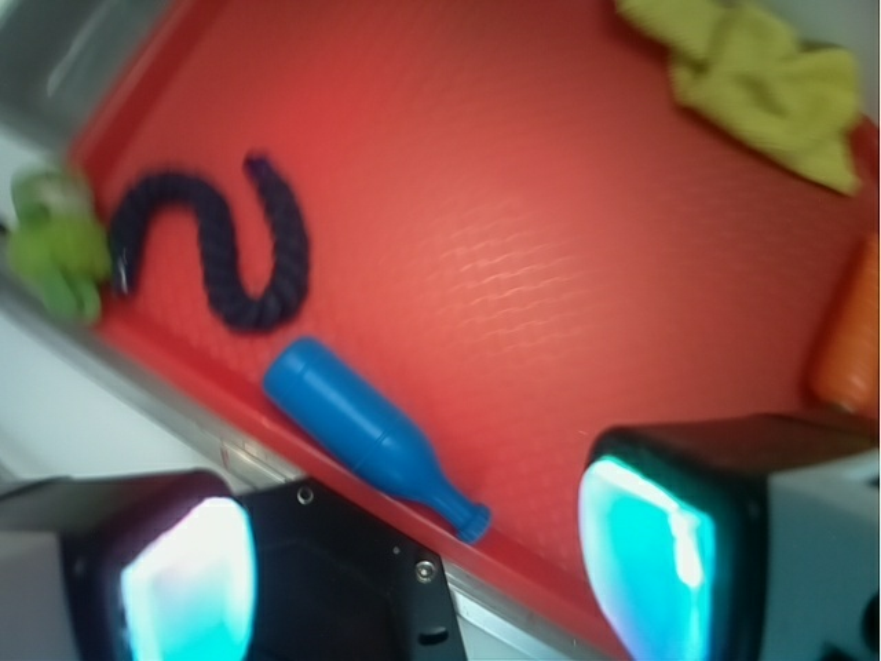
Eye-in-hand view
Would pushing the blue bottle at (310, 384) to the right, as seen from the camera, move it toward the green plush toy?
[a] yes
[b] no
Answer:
b
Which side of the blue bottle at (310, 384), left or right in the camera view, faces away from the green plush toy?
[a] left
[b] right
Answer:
b
